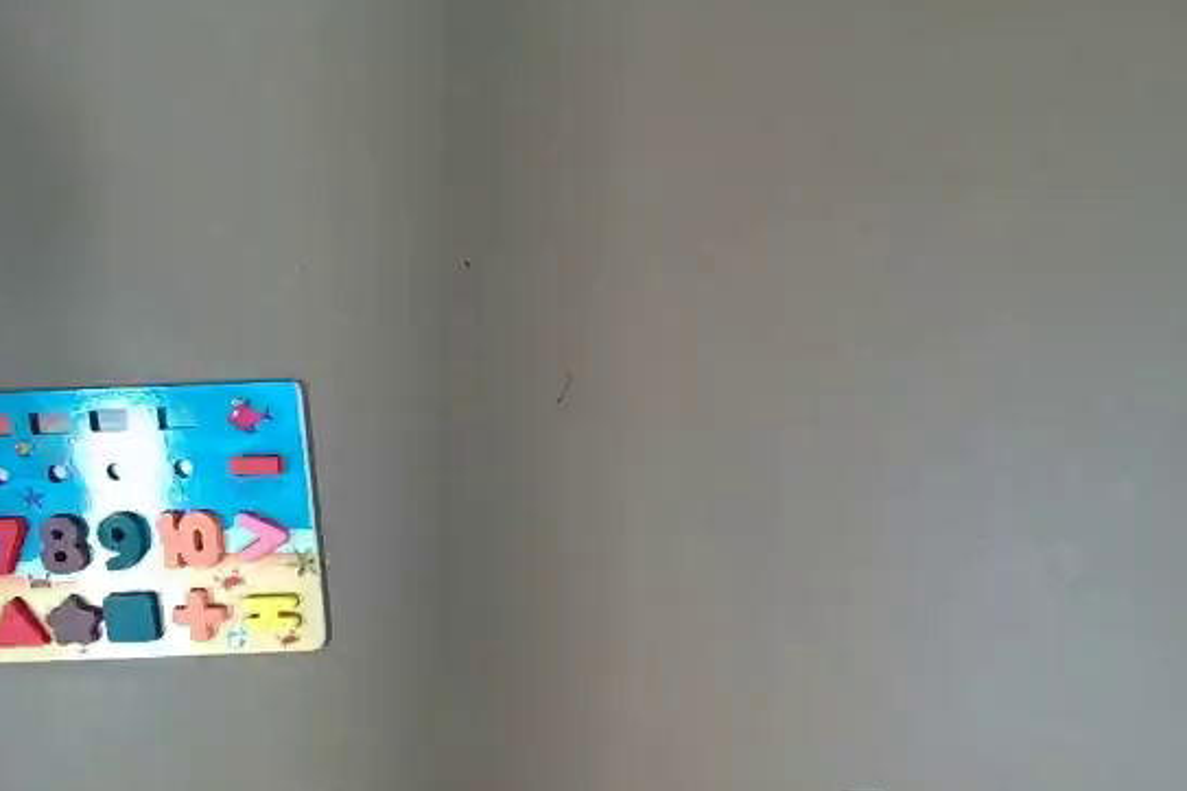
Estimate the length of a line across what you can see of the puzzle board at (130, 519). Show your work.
Actual size ≈ 18.1 cm
Edge pixels: (126, 386), (136, 657)
Apparent size = sqrt((136 - 126)^2 + (657 - 386)^2) = 271 px
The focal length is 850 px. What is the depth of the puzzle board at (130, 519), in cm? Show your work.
Distance from the camera = focal length * actual size / apparent size = 850 * 18.1 / 271 = 56.8 cm
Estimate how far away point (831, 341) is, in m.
0.533
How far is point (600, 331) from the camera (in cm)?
53.3
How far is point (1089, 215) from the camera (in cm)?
51.9
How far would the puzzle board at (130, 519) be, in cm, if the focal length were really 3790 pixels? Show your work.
Distance from the camera = focal length * actual size / apparent size = 3790 * 18.1 / 271 = 253.1 cm
